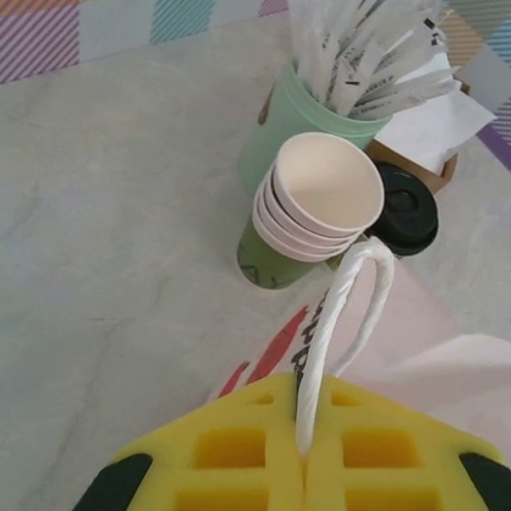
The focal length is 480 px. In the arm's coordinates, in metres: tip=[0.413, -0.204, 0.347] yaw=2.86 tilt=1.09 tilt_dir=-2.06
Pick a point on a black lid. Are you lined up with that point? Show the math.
Black lid: at (407, 225)
Where the gripper would land, going straight down: (132, 504)
Gap right in the picture: about 0.179 m
Gap up in the picture: about 0.206 m
Picture right, in the arm's axes = (cos(yaw), sin(yaw)) = (cos(2.86), sin(2.86)) = (-0.961, 0.278)
Picture up, in the arm's axes = (-sin(yaw), cos(yaw)) = (-0.278, -0.961)
Move = gap right * picture right + gap up * picture up = 0.179 * (-0.961, 0.278) + 0.206 * (-0.278, -0.961) = (-0.229, -0.148) m
Goal = tip + move = (0.413, -0.204) + (-0.229, -0.148) = (0.184, -0.352) m
Length of the move = sqrt((-0.229)^2 + (-0.148)^2) = 0.273 m
Lined up (within 0.02 m)? 0.273 >= 0.02, so no
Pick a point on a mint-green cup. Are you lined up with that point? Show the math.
Mint-green cup: at (292, 111)
Where the gripper would land, going straight down: (132, 504)
Gap right in the picture: about 0.067 m
Gap up in the picture: about 0.288 m
Picture right, in the arm's axes = (cos(yaw), sin(yaw)) = (cos(2.86), sin(2.86)) = (-0.961, 0.278)
Picture up, in the arm's axes = (-sin(yaw), cos(yaw)) = (-0.278, -0.961)
Move = gap right * picture right + gap up * picture up = 0.067 * (-0.961, 0.278) + 0.288 * (-0.278, -0.961) = (-0.144, -0.258) m
Goal = tip + move = (0.413, -0.204) + (-0.144, -0.258) = (0.269, -0.462) m
Length of the move = sqrt((-0.144)^2 + (-0.258)^2) = 0.295 m
Lined up (within 0.02 m)? 0.295 >= 0.02, so no
